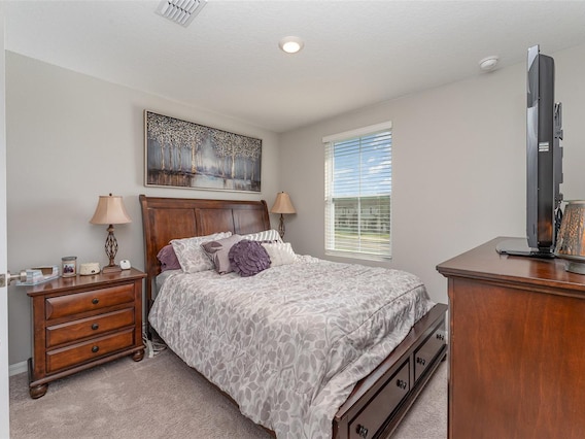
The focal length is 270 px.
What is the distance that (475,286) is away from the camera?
0.80m

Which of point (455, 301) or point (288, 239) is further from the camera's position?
point (288, 239)

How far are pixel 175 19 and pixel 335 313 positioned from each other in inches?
84.1

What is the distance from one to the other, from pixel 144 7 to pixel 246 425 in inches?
105

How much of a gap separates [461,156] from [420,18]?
1388mm

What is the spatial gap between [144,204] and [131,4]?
1.73 m

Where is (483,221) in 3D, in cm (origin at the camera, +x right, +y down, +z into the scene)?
(179, 1, 258)

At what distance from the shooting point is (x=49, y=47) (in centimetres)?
212

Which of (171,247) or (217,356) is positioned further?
(171,247)

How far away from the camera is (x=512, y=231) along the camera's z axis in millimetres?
2433

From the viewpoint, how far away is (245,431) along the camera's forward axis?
1.62 m

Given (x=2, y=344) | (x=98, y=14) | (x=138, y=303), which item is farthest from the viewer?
(x=138, y=303)

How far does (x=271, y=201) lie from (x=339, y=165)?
1.22 metres

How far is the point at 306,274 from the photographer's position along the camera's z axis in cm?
245

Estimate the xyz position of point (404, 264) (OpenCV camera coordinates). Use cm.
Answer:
(125, 50, 308)

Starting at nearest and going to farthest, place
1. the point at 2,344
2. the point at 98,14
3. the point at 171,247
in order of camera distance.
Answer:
the point at 2,344 → the point at 98,14 → the point at 171,247

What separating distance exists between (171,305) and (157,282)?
514mm

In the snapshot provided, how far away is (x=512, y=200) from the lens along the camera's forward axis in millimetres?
2431

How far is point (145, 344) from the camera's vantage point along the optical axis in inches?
103

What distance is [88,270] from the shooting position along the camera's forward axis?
7.62ft

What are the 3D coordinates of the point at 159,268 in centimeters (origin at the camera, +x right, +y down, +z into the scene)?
(-141, 51, 286)

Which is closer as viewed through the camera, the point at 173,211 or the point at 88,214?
the point at 88,214

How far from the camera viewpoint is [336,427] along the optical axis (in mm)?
1174
